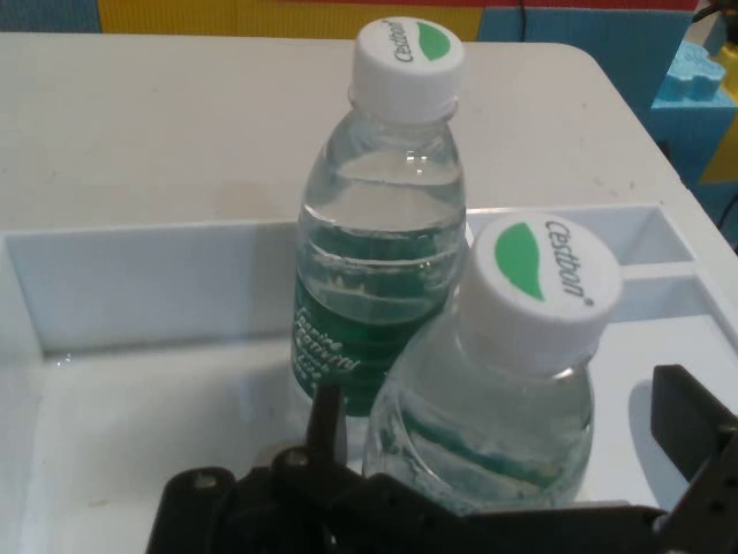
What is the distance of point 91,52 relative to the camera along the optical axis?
52.2cm

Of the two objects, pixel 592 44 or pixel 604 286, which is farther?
pixel 592 44

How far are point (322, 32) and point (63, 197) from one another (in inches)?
20.72

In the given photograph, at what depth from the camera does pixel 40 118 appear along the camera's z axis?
1.516ft

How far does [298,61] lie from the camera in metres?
0.549

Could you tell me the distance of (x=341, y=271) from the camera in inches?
9.27

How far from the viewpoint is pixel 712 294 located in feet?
1.004

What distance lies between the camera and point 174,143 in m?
0.461

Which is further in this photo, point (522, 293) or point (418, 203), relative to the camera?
point (418, 203)

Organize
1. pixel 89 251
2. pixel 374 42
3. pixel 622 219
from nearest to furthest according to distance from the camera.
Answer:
1. pixel 374 42
2. pixel 89 251
3. pixel 622 219

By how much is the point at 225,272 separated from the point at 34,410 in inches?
3.94

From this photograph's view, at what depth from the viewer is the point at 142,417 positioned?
316 millimetres

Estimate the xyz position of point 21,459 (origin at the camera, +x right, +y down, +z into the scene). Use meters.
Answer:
(-0.140, 0.074, 0.281)

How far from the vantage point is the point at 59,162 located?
1.427 feet

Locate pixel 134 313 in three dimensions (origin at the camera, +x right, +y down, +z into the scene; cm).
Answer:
(-10.9, 1.7, 32.4)

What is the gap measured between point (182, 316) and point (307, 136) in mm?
196

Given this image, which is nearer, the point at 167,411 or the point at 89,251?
the point at 89,251

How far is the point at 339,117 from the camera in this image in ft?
1.656

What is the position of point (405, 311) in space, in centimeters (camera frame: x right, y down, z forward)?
(1.2, 1.3, 24.6)

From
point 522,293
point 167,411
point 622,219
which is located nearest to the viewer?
point 522,293

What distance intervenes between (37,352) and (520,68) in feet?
1.420

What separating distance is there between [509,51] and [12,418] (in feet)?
1.586

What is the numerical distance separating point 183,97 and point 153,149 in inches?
2.45
